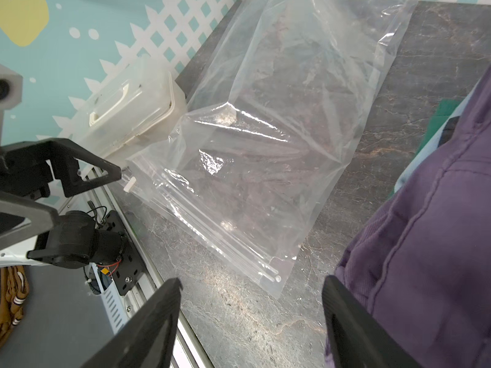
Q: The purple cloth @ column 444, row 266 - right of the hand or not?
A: Yes
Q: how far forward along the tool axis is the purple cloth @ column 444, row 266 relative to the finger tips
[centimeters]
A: 3.4
